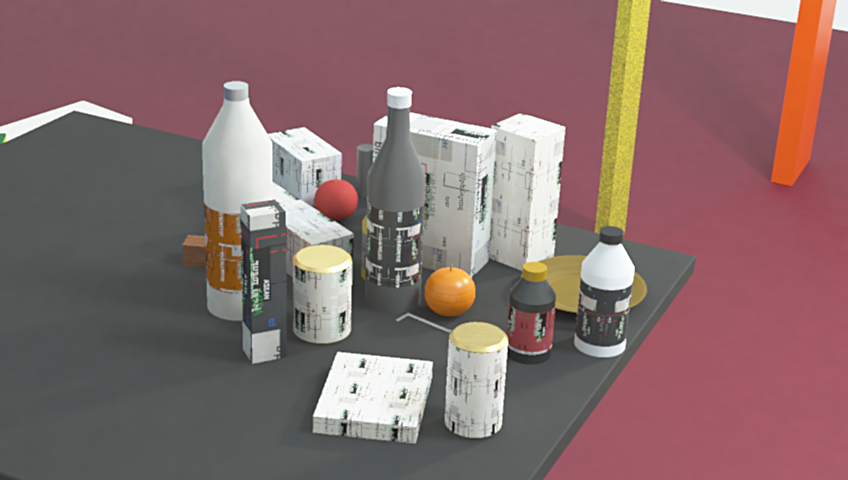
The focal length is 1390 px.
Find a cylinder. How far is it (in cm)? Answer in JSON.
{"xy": [363, 168], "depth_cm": 218.4}
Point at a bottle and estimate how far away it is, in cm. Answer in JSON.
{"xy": [604, 296], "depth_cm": 175.0}
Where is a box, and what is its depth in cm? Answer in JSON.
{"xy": [264, 280], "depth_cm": 169.6}
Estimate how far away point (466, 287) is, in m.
1.841
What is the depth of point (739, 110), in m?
5.163
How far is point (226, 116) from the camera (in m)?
1.740
